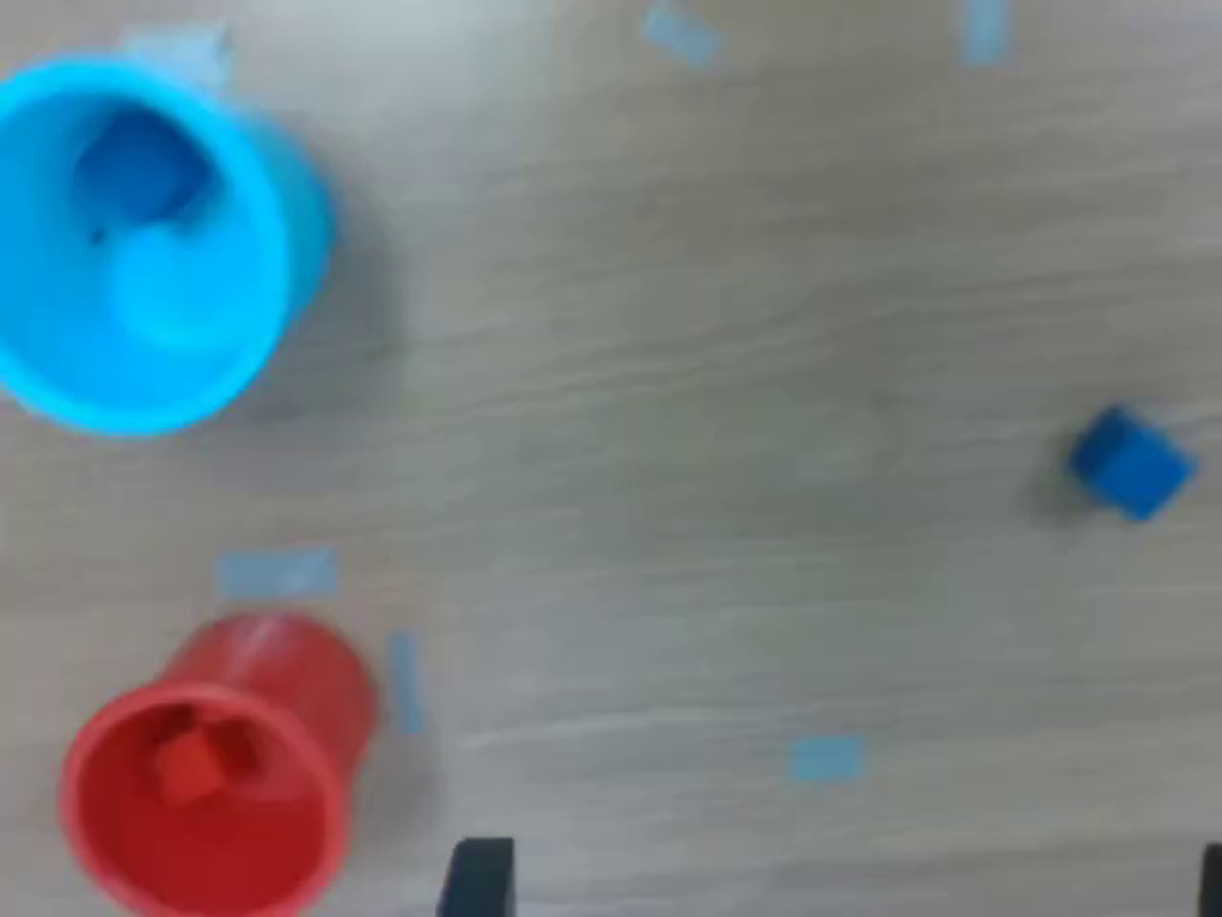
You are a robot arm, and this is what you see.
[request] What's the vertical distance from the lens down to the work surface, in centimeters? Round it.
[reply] It's 39 cm up.
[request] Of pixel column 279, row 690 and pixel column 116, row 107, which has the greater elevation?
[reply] Pixel column 279, row 690 is higher.
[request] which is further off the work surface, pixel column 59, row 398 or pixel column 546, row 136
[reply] Pixel column 59, row 398 is higher.
